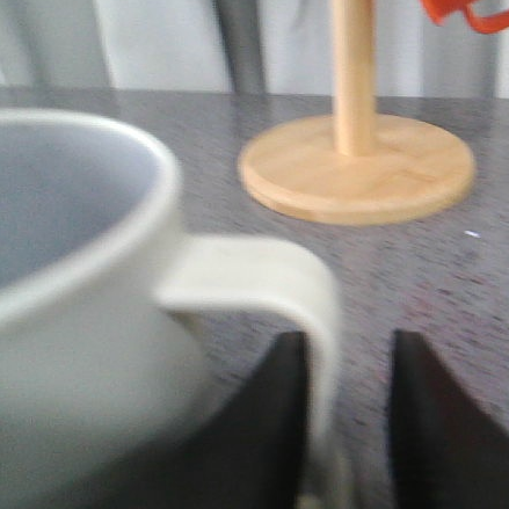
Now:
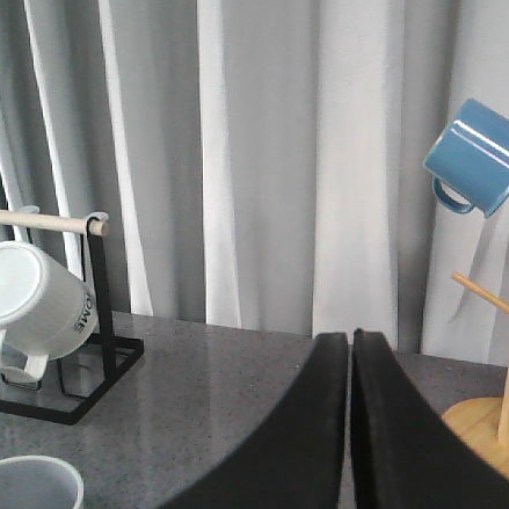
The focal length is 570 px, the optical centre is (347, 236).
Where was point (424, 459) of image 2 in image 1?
on the gripper
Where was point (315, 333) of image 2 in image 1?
[114, 84]
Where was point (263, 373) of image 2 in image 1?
hidden
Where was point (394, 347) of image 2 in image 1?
[225, 88]
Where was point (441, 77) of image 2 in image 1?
out of view
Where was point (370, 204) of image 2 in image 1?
out of view
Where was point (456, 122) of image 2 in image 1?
out of view
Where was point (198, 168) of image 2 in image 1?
out of view
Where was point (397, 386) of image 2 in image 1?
on the gripper
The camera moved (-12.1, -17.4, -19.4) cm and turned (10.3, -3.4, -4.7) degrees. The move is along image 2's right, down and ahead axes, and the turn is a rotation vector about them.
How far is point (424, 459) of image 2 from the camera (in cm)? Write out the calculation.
In image 1: it moves with the camera, so can't triangulate
Depth ≈ 6.8 cm
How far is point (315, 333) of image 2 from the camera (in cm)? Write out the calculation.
In image 1: (114, 84)
Lens distortion: small
Without the rotation = (114, 84) rotated by (-10.3, 3.4, 4.7) degrees = (168, 176)
Disparity in y = 176 - 333 = -157 px
Pixels from centre = 176 - 236 = -60 px
Depth = (focal length · move down - pixels from centre · move ahead) / disparity = (570 · (-17.4) - (-60) · (-19.4)) / (-157) = (-9918 - 1164) / (-157) = -11082 / (-157) = 70.6 cm
